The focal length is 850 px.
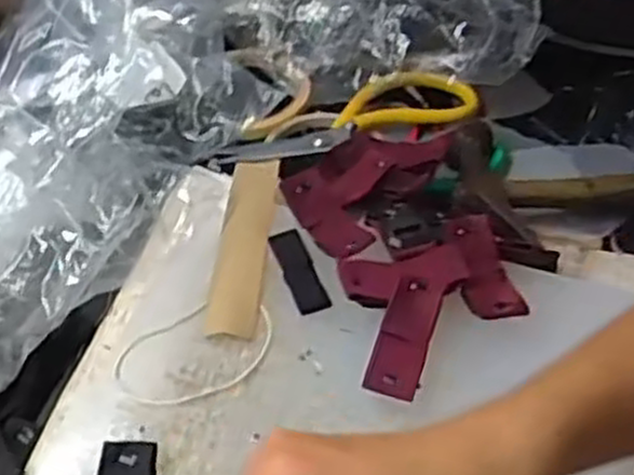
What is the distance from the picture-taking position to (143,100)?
0.562 meters

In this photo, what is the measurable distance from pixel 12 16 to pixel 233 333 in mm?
296

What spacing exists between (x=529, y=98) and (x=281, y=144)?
0.190 metres

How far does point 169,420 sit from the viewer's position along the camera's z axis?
406 mm

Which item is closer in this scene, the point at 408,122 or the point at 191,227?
the point at 191,227

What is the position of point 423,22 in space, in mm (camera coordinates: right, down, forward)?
(76, -154, 612)

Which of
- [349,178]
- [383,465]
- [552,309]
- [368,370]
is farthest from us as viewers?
[349,178]

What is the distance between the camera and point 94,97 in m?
0.547

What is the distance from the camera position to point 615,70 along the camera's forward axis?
63.9cm

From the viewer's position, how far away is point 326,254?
461mm

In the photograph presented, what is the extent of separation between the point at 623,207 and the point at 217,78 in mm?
279

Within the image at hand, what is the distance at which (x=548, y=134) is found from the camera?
599 millimetres

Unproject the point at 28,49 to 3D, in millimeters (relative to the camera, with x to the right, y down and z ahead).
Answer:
(-192, -126, 559)

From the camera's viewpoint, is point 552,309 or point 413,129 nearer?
point 552,309

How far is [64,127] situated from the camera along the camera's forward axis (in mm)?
545

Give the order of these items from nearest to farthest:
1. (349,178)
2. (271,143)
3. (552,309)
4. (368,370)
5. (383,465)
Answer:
(383,465) → (368,370) → (552,309) → (349,178) → (271,143)

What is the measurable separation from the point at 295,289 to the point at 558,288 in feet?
0.469

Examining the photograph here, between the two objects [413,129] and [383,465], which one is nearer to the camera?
[383,465]

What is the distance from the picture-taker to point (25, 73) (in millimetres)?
561

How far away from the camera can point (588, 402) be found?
304mm

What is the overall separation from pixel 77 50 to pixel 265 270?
0.216 meters

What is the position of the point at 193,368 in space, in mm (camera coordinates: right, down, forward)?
(-62, 66, 427)

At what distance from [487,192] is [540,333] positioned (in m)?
0.098
